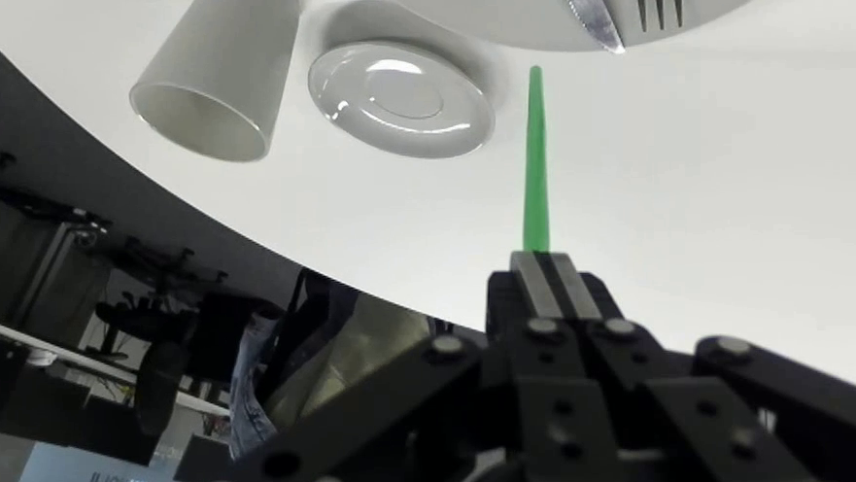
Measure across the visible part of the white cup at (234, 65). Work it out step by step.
Real size ≈ 7.3 cm
Endpoints: (177, 26), (281, 97)
Apparent size = √((281 - 177)² + (97 - 26)²) = 126 px
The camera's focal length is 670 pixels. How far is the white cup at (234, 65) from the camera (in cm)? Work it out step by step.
Distance = focal length × real size / apparent size = 670 × 7.3 / 126 = 38.8 cm
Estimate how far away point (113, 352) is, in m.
3.88
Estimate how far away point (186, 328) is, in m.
3.77
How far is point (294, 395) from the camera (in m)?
1.73
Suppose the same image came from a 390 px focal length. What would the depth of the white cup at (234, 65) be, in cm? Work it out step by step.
Distance = focal length × real size / apparent size = 390 × 7.3 / 126 = 22.6 cm
